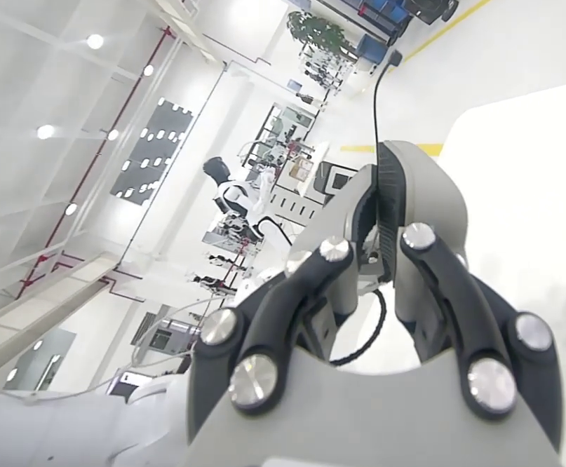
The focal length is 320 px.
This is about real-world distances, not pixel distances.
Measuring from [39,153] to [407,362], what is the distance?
650.5 centimetres

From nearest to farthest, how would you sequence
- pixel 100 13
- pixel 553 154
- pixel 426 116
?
pixel 553 154, pixel 426 116, pixel 100 13

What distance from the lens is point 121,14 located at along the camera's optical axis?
17.755 ft

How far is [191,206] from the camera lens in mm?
6984

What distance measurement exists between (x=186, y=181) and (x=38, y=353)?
3.25m

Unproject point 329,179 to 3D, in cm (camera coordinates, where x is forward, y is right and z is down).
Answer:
(32.4, 4.9, -5.7)

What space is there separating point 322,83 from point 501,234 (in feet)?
19.72

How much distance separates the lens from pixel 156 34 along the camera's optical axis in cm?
636.5

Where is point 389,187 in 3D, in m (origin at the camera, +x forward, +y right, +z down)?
(0.106, 0.038, -0.016)

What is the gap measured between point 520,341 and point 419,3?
13.443 ft

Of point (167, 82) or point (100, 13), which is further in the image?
point (167, 82)

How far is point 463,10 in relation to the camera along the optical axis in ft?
7.66

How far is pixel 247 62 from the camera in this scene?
6.26 meters

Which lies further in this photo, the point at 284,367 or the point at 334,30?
the point at 334,30

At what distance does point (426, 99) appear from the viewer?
252.5 centimetres

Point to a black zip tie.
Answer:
[375,109]

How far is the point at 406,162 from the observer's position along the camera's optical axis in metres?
0.10

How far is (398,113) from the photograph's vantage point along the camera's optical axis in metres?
3.13
